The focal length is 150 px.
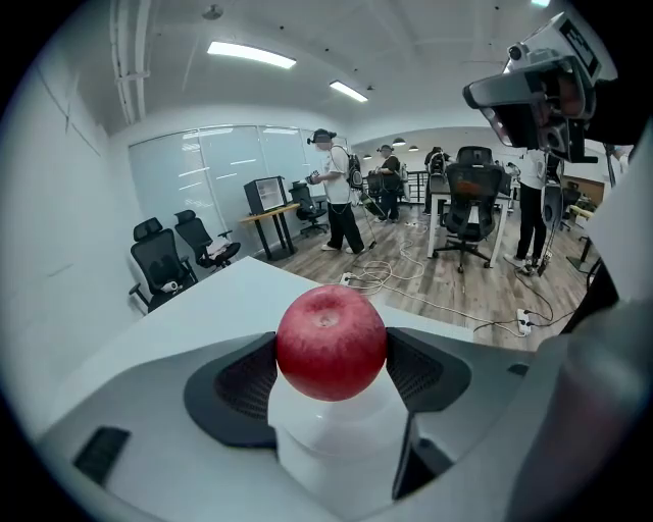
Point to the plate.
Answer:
(337, 432)

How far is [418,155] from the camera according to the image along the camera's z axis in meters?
4.81

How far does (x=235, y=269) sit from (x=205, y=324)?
22.5cm

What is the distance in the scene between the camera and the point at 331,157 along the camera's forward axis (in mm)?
1495

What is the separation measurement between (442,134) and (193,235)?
6069 mm

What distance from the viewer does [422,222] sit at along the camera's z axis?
8.718 ft

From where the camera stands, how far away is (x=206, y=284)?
0.38 meters

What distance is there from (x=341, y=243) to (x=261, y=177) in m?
1.90

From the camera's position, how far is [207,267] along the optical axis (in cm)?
172.6

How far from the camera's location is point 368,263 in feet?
5.75

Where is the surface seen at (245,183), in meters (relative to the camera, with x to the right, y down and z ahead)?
(-1.421, -1.313, 2.300)

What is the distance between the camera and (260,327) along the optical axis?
0.722 feet

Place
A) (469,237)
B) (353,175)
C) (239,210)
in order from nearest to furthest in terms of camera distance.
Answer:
(469,237) → (353,175) → (239,210)

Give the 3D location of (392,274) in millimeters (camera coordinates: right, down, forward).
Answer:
(642, 156, 1474)

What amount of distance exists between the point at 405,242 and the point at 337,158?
144.2cm

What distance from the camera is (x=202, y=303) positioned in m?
0.30

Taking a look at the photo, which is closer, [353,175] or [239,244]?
[353,175]

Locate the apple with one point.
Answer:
[333,343]

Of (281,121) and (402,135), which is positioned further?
(402,135)
